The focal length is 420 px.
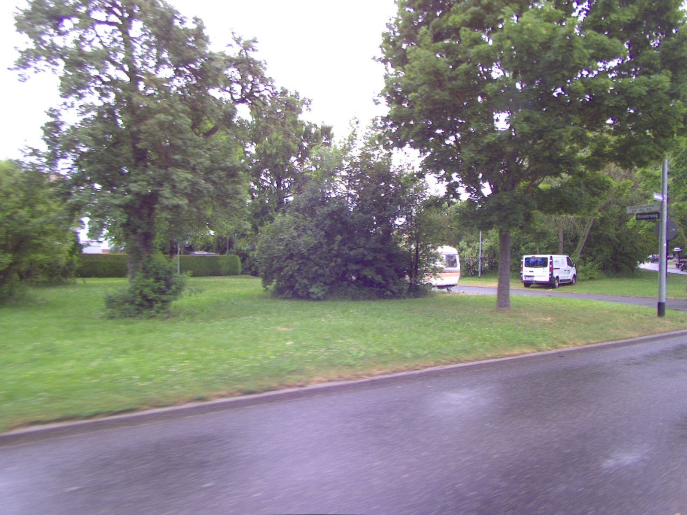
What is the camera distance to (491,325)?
8.39m

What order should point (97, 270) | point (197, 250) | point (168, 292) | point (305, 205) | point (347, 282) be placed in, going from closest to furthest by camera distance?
point (168, 292) < point (347, 282) < point (305, 205) < point (97, 270) < point (197, 250)

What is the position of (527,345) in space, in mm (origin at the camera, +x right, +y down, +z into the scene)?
(3126, 1440, 7386)

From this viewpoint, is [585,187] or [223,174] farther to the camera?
[585,187]

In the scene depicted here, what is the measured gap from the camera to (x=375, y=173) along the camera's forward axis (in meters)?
15.6

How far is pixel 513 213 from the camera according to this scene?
10.4 meters

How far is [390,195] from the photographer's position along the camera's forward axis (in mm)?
15733

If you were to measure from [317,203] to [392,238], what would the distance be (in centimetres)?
349

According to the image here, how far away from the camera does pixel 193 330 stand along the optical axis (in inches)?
273

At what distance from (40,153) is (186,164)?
4.03 metres

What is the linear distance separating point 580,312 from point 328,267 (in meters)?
7.84

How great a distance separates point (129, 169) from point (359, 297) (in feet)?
25.7

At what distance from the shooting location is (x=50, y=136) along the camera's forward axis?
10.2 m

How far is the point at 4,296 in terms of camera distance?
44.5 ft

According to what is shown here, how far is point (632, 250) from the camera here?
119 ft

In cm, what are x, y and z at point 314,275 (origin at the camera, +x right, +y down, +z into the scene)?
(-105, 61, 1518)

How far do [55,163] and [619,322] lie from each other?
14.5 m

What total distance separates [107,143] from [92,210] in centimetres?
158

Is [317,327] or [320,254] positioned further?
[320,254]

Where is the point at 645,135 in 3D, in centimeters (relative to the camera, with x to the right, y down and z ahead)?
(666, -258, 975)

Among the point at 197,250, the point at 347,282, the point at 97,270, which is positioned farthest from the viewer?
the point at 197,250

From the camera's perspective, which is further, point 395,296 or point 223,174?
point 395,296

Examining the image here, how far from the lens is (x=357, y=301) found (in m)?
12.5
